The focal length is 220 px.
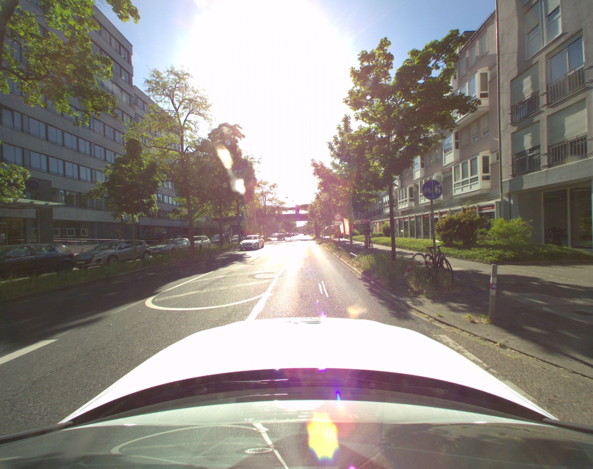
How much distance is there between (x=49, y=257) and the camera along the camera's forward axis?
9212 mm

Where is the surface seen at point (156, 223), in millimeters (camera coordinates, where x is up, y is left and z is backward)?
(2190, 32581, -50157)

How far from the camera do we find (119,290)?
7.03 m

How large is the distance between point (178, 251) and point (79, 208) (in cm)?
2396

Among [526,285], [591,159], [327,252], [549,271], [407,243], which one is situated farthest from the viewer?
[327,252]

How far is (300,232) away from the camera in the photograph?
7907 cm

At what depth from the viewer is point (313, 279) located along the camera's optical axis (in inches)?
296

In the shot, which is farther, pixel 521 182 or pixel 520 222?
pixel 520 222

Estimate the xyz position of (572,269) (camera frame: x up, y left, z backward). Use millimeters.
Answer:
(-1130, -8501, -6941)

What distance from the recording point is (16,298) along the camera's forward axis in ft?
20.3

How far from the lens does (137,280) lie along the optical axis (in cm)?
843

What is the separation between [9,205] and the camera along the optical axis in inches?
794

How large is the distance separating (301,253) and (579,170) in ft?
47.9

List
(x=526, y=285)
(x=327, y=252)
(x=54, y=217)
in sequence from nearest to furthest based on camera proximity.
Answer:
(x=526, y=285) → (x=327, y=252) → (x=54, y=217)

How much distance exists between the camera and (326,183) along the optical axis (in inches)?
532

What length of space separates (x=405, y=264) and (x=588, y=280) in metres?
4.15

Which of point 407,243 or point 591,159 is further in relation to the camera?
point 407,243

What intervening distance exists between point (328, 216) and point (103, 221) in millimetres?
33572

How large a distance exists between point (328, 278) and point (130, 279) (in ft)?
26.3

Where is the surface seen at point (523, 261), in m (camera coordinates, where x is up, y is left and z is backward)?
(-1.04, -8.43, -8.39)

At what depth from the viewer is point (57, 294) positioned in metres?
7.02

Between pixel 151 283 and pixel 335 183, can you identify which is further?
pixel 335 183

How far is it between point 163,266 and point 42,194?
22598 millimetres
